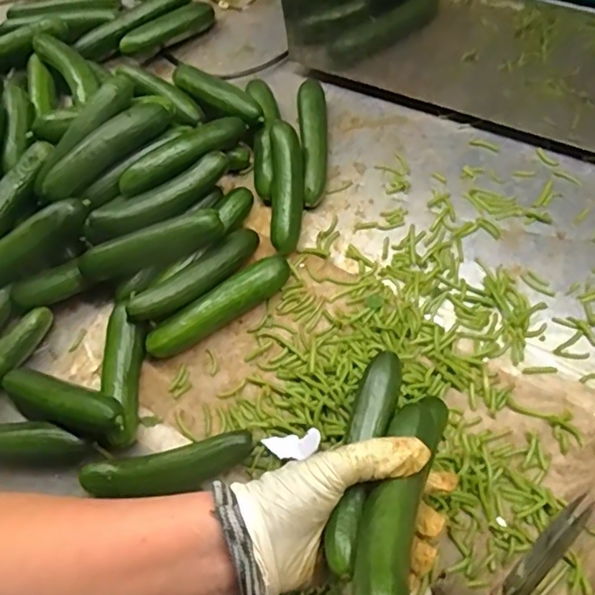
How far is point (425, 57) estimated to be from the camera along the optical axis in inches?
23.33

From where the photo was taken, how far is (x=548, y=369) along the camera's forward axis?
453mm

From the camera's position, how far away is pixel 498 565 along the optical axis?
39.5 centimetres

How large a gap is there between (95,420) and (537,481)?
0.331 meters

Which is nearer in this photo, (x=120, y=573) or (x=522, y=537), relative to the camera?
(x=120, y=573)

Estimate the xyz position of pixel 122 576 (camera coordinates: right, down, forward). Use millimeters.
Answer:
(-94, 150, 302)

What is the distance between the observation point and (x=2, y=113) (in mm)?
561

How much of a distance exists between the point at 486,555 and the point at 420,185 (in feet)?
1.068

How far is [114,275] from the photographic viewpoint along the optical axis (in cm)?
49.8

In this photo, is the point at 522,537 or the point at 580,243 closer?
the point at 522,537

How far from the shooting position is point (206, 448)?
0.425 meters

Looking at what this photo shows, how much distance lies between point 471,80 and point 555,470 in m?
0.388

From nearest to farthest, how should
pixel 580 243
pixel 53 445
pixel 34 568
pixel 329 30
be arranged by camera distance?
1. pixel 34 568
2. pixel 53 445
3. pixel 580 243
4. pixel 329 30

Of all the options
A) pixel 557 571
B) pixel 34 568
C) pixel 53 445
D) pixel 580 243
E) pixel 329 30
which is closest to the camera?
pixel 34 568

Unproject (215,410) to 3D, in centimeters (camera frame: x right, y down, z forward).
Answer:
(-6.8, 9.5, 46.8)

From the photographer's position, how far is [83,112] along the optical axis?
0.526 meters

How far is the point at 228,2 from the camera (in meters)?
0.675

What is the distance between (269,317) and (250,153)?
0.179 m

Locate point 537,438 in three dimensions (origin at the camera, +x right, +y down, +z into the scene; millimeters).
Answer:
(183, 108, 427)

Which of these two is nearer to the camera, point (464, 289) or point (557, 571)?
point (557, 571)

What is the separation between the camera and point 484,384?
1.474 ft

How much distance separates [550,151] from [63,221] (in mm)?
463

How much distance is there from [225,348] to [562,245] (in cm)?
31.4
